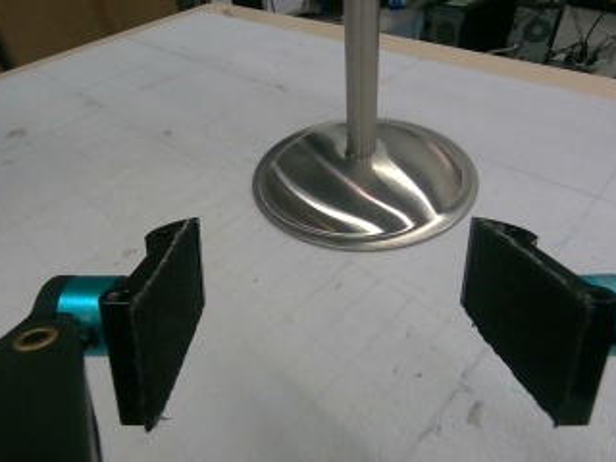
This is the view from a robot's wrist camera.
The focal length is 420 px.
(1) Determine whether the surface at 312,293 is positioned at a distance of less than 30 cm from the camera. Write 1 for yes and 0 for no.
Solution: 1
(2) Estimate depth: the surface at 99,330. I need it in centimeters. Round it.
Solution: About 7 cm
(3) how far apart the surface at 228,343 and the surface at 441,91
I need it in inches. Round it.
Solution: About 11 in
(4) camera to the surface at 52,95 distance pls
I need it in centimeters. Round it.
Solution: About 45 cm
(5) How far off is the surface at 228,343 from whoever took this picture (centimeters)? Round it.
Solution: About 19 cm
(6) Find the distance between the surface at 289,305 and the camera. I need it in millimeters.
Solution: About 208 mm
